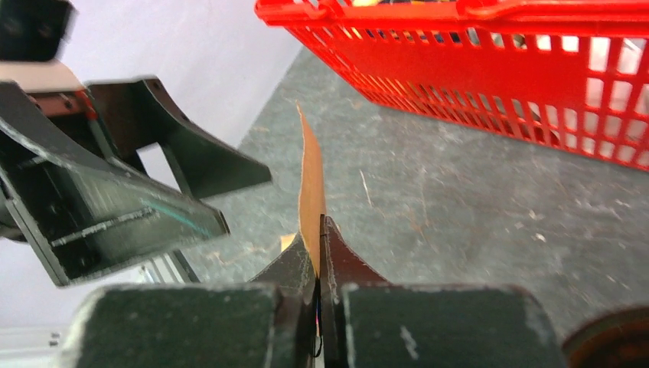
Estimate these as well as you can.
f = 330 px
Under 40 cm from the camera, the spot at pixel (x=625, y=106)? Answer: yes
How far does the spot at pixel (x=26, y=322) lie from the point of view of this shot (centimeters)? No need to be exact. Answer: The depth is 67 cm.
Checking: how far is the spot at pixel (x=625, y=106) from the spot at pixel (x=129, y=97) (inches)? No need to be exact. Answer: It's about 14 in.
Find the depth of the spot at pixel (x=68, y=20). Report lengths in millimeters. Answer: Looks like 198 mm.
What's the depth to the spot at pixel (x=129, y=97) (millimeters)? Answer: That's 233 mm.
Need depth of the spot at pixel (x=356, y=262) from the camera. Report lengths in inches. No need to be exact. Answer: 4 in or so.
